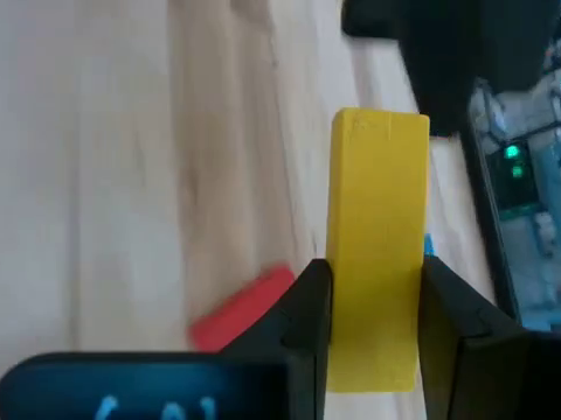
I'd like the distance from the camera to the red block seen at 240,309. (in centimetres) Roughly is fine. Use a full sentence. The distance between the lens and the red block seen at 240,309 is 19 cm.
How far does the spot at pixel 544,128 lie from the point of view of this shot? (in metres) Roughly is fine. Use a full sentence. Measured from the camera, the spot at pixel 544,128 is 2.72 m away.
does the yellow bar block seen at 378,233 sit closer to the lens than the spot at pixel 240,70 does yes
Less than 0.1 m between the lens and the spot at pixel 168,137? no
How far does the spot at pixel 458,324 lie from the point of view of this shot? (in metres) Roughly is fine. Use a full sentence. Along the camera's viewing axis, the spot at pixel 458,324 is 0.06 m out.
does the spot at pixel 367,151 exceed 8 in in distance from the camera no
